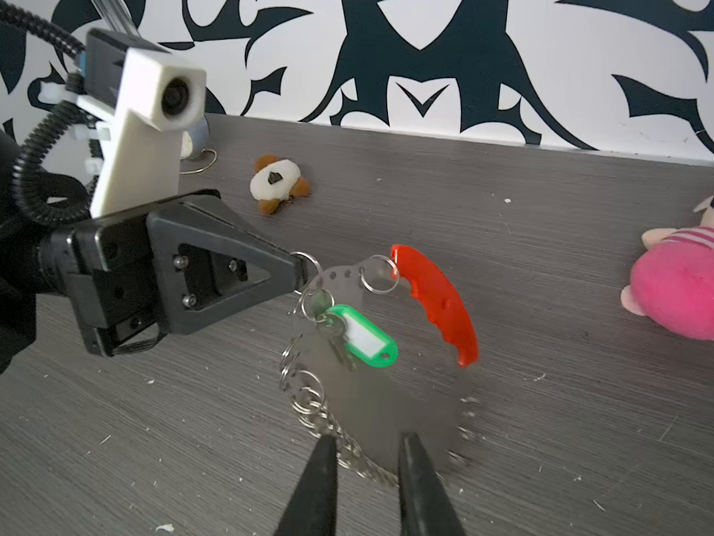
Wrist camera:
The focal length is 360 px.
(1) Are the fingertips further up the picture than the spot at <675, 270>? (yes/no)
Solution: no
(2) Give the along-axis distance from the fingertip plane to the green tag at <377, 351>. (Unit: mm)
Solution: 91 mm
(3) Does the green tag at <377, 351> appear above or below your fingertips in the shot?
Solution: above
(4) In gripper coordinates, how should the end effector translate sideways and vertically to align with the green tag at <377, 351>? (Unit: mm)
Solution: right: 6 mm, down: 52 mm
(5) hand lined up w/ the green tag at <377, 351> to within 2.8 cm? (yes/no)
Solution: no
